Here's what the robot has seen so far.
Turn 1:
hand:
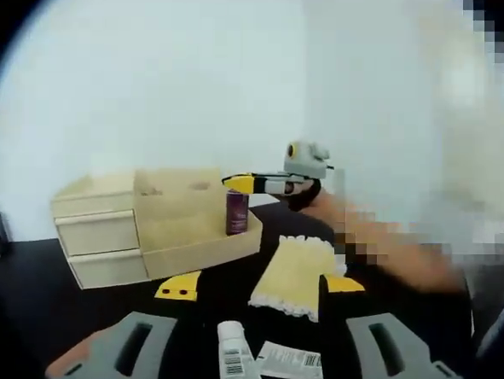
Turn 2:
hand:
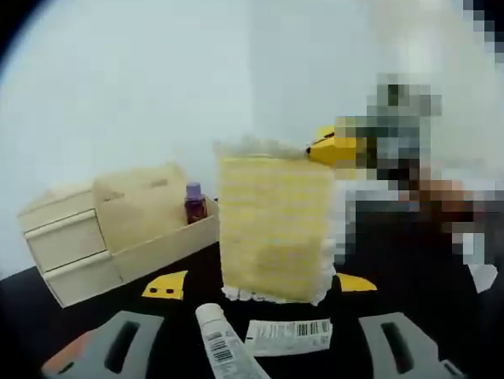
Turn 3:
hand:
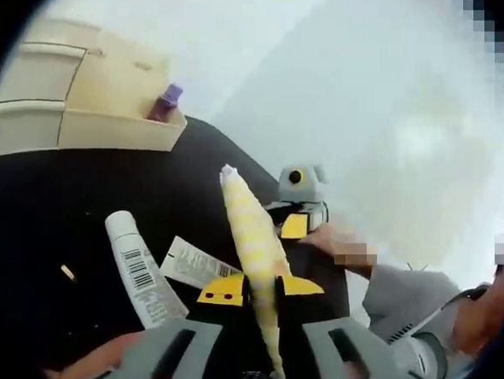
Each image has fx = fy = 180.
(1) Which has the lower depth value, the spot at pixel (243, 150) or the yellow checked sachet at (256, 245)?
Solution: the yellow checked sachet at (256, 245)
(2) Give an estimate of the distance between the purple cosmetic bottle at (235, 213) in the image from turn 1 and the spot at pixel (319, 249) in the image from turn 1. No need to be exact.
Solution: 171mm
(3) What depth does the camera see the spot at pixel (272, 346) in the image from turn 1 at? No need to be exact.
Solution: 140mm
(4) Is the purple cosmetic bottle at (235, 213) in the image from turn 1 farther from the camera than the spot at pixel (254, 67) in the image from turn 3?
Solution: no
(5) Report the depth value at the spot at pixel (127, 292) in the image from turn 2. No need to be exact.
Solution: 177mm
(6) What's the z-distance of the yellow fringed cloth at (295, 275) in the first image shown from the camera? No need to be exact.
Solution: 250mm
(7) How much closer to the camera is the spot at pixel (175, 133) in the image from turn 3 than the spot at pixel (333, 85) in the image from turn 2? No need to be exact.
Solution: 188mm
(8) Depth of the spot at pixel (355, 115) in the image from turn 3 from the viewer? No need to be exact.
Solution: 500mm
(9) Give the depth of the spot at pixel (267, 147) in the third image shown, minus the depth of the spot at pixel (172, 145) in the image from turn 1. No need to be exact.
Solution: 224mm
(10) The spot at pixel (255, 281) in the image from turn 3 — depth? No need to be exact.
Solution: 103mm
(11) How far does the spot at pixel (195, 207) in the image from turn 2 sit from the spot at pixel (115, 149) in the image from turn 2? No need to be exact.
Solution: 265mm
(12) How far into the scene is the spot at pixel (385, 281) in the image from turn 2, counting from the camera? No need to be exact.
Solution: 168mm
